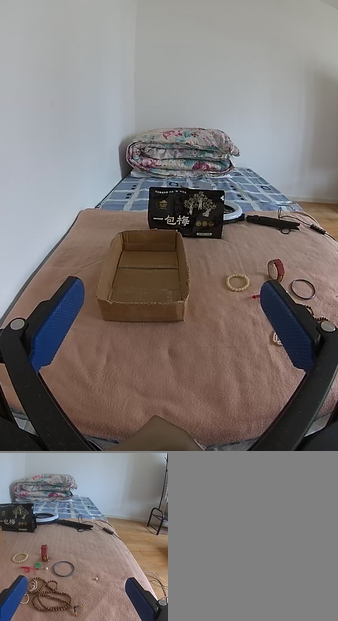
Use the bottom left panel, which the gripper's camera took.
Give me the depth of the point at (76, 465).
about 5.1 ft
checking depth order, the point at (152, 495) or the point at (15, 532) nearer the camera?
the point at (15, 532)
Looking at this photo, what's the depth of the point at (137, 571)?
about 1.3 ft
